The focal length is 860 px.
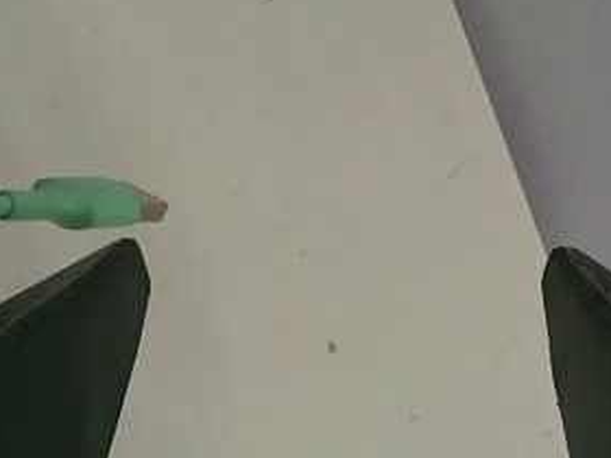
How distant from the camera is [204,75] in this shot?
468 millimetres

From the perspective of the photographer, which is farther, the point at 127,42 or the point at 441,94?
the point at 441,94

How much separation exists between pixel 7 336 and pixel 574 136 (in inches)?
21.25

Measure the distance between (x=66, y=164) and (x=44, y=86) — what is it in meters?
0.039

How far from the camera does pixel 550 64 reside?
22.92 inches

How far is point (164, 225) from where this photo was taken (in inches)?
17.24

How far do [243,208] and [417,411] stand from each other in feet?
0.548

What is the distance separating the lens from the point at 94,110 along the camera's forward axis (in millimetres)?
425

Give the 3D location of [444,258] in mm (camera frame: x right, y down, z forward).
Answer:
(91, 19, 558)

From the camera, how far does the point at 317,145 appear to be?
1.667ft

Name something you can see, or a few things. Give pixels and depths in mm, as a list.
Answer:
- plug (86,206): 160 mm

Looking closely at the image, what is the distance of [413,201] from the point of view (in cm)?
55.0

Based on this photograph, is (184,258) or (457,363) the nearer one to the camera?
(184,258)

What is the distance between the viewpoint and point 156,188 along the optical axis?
17.25 inches

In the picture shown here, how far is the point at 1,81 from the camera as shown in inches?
15.70

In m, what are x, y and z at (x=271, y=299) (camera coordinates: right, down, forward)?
(-0.017, 0.038, 0.470)

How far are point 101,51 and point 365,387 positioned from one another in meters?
0.236

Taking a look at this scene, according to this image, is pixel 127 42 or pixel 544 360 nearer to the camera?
pixel 127 42
